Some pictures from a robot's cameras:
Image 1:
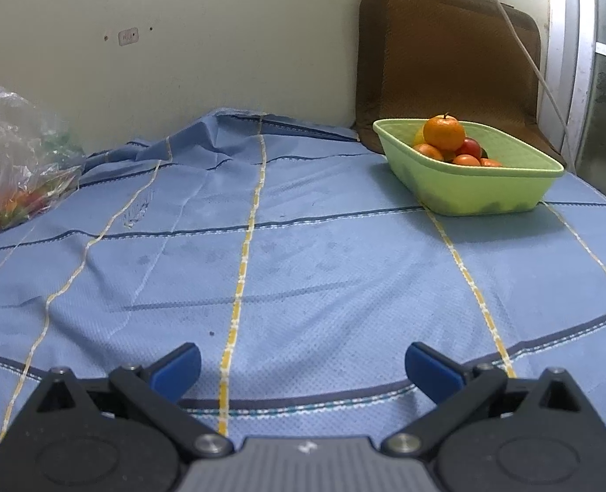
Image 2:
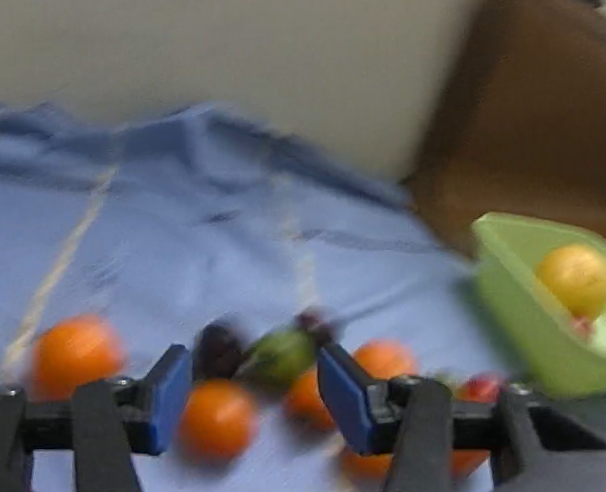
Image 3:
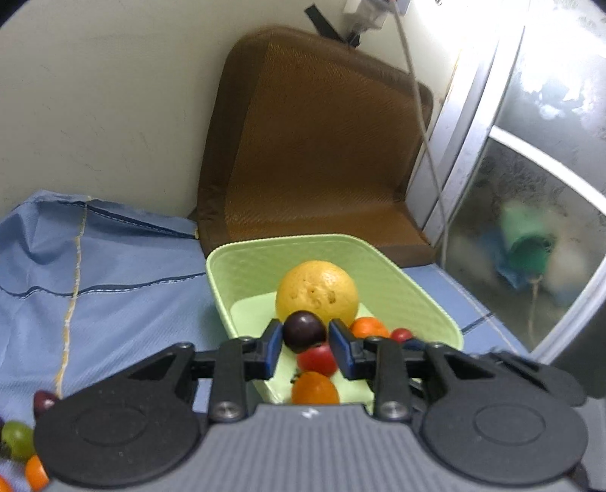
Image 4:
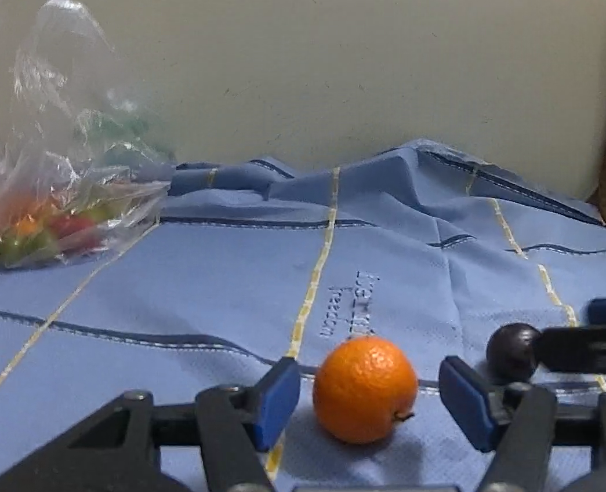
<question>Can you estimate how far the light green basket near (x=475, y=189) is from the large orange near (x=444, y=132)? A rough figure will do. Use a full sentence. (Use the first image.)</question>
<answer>The 3D distance between the large orange near (x=444, y=132) and the light green basket near (x=475, y=189) comes to 7 cm.</answer>
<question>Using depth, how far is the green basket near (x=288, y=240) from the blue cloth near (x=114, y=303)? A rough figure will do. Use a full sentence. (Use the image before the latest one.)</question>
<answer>The blue cloth near (x=114, y=303) lies at a distance from the green basket near (x=288, y=240) of about 18 cm.</answer>
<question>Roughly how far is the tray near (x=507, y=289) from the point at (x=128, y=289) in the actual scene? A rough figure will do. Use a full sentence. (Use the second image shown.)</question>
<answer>The distance from the tray near (x=507, y=289) to the point at (x=128, y=289) is 25 cm.</answer>
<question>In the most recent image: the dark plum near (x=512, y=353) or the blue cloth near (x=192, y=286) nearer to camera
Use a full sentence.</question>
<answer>Of the dark plum near (x=512, y=353) and the blue cloth near (x=192, y=286), the camera is closer to the dark plum.</answer>
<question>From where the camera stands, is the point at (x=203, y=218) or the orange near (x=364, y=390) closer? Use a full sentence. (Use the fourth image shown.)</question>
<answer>Between the point at (x=203, y=218) and the orange near (x=364, y=390), the lens is nearest to the orange near (x=364, y=390).</answer>
